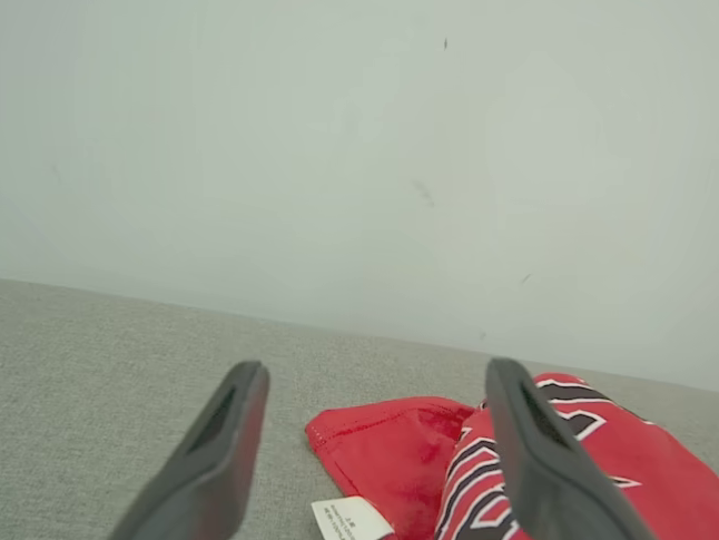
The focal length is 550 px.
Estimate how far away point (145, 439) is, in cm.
26.6
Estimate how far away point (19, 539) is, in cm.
20.5
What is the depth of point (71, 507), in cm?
22.2
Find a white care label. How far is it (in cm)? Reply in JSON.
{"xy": [350, 519], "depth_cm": 23.7}
